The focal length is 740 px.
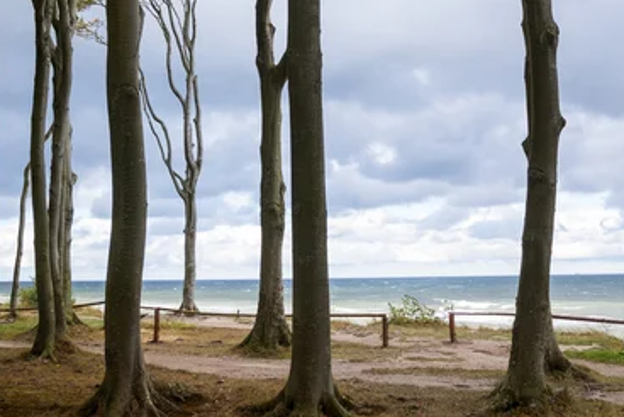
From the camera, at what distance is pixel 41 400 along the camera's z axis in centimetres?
889

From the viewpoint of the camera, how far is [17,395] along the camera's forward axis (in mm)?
9181

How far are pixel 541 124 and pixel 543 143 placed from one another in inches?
9.4

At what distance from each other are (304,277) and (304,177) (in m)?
1.15

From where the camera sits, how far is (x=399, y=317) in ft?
76.6

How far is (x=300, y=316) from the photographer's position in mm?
8409

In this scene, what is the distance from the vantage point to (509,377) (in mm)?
8784

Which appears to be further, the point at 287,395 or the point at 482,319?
the point at 482,319

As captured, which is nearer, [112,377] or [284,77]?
[112,377]

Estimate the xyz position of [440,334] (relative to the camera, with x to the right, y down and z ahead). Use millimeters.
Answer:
(3398, 3369, 20099)

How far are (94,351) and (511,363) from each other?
29.6 ft

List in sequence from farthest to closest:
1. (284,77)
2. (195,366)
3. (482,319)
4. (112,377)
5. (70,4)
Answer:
(482,319) → (70,4) → (195,366) → (284,77) → (112,377)

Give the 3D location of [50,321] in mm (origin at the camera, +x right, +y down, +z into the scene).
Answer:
(-4819, 2077, 13284)

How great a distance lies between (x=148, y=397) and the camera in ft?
26.2

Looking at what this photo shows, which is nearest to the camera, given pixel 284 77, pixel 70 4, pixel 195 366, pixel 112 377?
pixel 112 377

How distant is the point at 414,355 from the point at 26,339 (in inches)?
349

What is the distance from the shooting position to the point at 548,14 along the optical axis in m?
9.44

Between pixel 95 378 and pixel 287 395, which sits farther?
pixel 95 378

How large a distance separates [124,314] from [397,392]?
13.5 ft

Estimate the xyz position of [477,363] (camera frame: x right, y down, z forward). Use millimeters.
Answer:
(3025, 2850, 13909)

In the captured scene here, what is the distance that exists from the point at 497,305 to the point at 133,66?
186 ft

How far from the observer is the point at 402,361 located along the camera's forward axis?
14.1 m

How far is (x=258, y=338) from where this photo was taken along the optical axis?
15.3 meters
